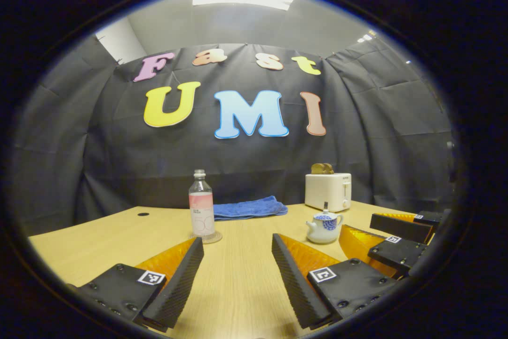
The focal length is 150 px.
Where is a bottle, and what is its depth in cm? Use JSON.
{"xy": [200, 191], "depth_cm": 37.5}
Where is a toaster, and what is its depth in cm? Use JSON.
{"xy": [327, 186], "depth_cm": 52.2}
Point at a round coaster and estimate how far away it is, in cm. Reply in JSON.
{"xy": [212, 238], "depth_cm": 37.5}
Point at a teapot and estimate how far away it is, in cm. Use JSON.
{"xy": [325, 227], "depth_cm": 28.3}
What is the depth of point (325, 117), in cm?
74.1
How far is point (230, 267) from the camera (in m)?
0.24
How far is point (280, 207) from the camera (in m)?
0.59
